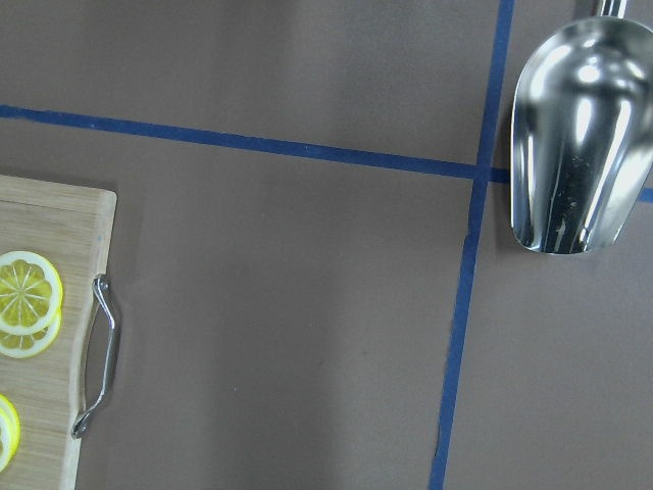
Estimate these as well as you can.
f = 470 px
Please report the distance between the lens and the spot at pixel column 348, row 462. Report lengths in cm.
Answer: 33.5 cm.
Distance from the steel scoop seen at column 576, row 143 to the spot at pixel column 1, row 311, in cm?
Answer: 40.2 cm.
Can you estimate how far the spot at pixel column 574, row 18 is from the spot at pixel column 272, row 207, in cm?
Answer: 25.0 cm.
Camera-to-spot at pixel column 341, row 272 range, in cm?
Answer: 33.8 cm.
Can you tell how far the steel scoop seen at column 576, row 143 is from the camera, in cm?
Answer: 29.8 cm.
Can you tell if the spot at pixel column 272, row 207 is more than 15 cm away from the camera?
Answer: Yes.
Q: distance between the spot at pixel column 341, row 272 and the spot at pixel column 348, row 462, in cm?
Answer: 13.6 cm.
